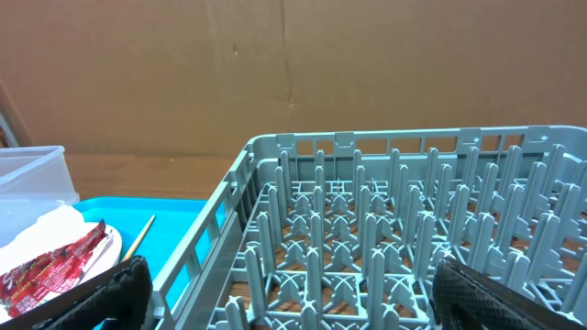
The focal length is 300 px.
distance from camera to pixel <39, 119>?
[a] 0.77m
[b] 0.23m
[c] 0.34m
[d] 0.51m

a

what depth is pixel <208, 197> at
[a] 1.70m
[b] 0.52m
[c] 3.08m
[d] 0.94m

b

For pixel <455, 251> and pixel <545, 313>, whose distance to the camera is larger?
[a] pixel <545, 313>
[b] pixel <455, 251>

b

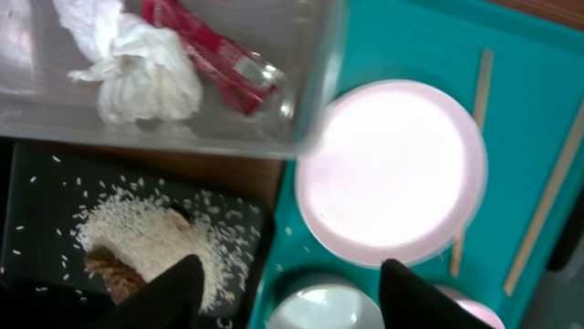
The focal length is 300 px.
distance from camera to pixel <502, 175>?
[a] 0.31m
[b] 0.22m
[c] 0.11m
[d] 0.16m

a

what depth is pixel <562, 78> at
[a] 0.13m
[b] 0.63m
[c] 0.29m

c

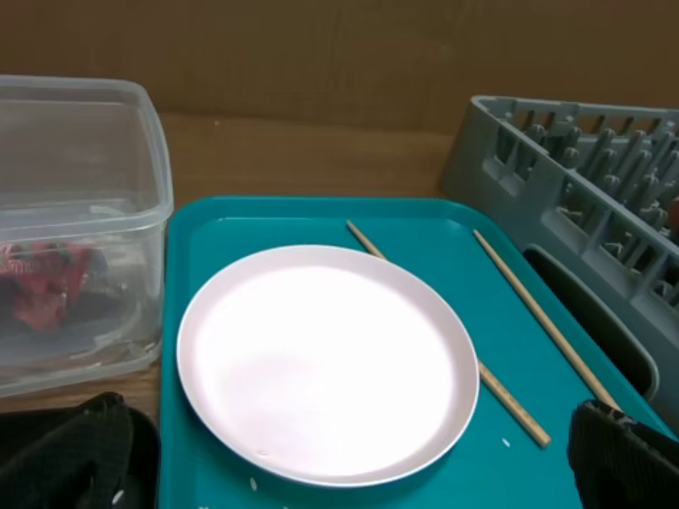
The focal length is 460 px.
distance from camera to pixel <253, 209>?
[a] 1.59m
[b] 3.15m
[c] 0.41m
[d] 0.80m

c

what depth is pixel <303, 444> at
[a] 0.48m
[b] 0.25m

b

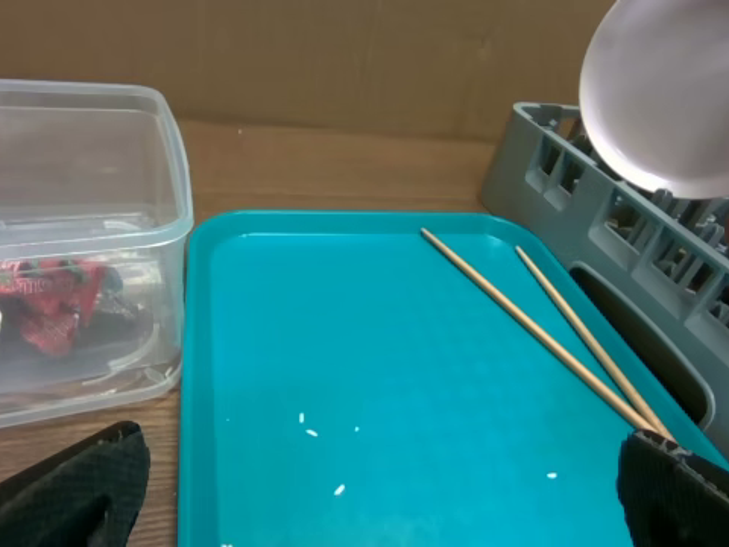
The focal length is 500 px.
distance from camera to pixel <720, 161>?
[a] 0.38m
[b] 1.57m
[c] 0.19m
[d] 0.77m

a

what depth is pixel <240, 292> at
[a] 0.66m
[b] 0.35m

b

